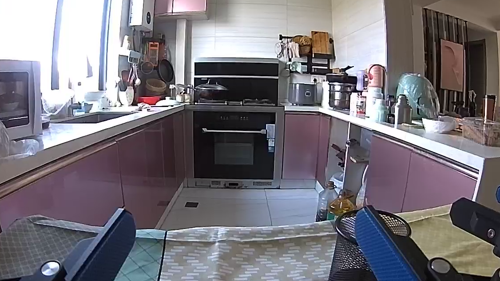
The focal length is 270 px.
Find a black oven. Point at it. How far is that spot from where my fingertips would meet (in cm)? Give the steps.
Where the fingertips would meet: pixel (244, 203), depth ≈ 13.1 cm
Black oven: pixel (234, 147), depth ≈ 250.9 cm
Forward = object depth - fingertip depth = 250.9 - 13.1 = 237.8 cm
Right of the fingertips ≈ -9.1 cm
Down from the fingertips ≈ 10.4 cm
Straight-line distance = √(forward² + right² + down²) = √(237.8² + (-9.1)² + 10.4²) = 238.2 cm
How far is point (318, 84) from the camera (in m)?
2.73
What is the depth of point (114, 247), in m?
0.09
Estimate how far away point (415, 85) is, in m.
1.52
